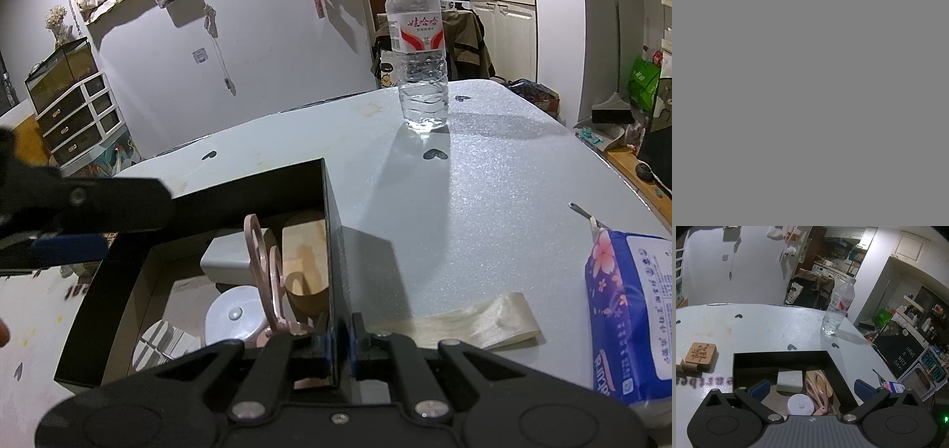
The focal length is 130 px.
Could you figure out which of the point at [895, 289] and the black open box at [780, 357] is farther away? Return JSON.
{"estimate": "point at [895, 289]"}
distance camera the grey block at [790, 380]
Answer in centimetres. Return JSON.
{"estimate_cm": 24.2}
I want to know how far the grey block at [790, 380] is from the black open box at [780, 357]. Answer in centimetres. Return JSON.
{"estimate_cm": 4.8}
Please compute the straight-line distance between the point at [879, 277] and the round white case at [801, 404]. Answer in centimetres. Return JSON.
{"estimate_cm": 175.9}
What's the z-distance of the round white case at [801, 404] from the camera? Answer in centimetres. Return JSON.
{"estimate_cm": 22.2}
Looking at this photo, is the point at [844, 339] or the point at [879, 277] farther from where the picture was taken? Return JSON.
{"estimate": "point at [879, 277]"}
